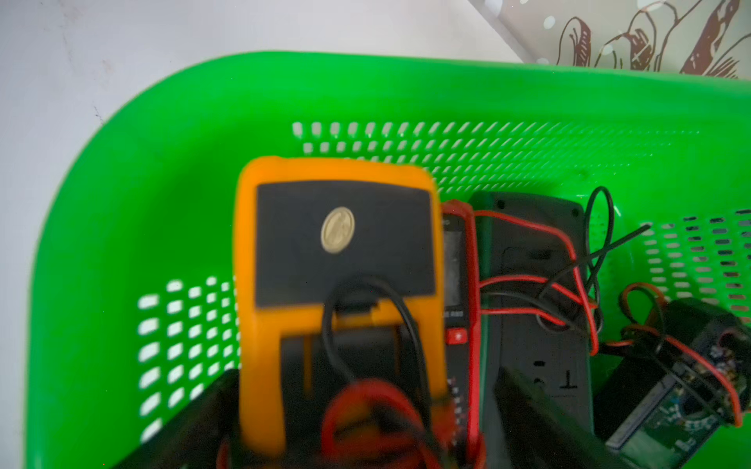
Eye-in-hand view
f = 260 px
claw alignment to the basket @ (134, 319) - 71 mm to the left; 30 mm up
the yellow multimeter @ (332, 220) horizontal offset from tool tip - 12 mm to the left
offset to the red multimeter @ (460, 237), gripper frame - 48 mm to the right; 20 mm up; 64 mm forward
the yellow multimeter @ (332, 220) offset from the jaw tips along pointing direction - 13 mm
